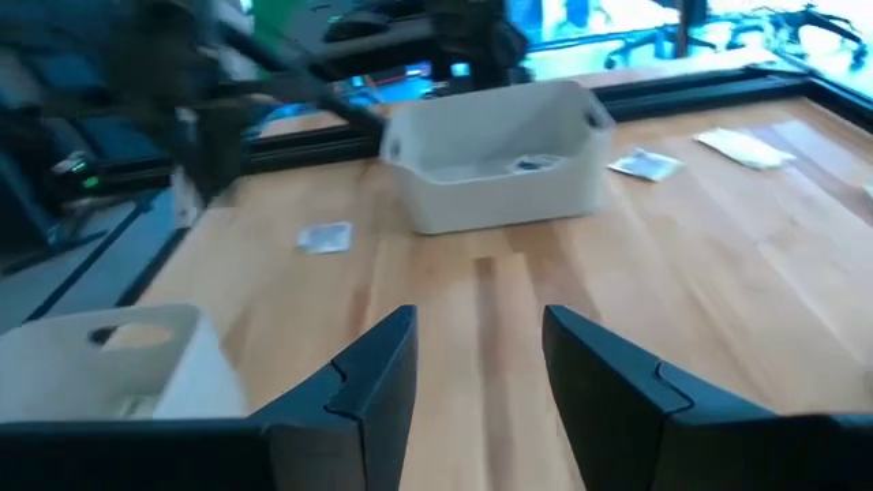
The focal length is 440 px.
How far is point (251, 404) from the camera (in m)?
0.301
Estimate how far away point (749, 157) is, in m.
0.436
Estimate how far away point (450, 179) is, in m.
0.493
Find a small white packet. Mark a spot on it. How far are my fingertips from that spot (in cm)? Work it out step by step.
Where the fingertips would meet: pixel (487, 320), depth ≈ 10.9 cm
Small white packet: pixel (741, 147), depth ≈ 45.2 cm
Ahead = object depth - fingertip depth = 45.2 - 10.9 = 34.3 cm
Right of the fingertips ≈ 29.6 cm
Down from the fingertips ≈ -11.9 cm
Total distance = sqrt(ahead^2 + right^2 + down^2) = sqrt(34.3^2 + 29.6^2 + (-11.9)^2) = 46.8 cm
